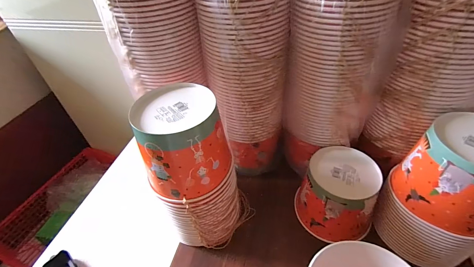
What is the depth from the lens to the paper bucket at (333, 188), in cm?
50.4
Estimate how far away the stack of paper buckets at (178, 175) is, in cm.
46.6
